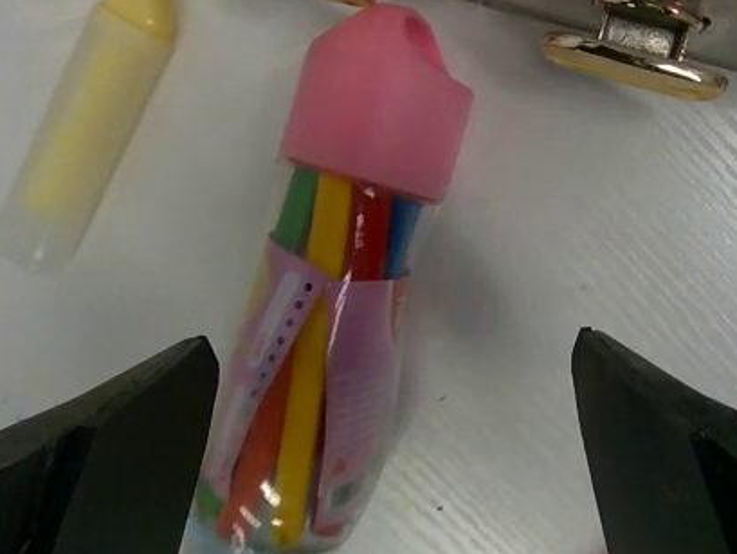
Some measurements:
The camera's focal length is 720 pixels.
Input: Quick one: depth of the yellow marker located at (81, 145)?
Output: 20.3 cm
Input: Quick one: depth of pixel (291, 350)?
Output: 16.3 cm
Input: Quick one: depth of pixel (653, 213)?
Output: 18.1 cm
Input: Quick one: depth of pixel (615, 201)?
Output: 18.3 cm
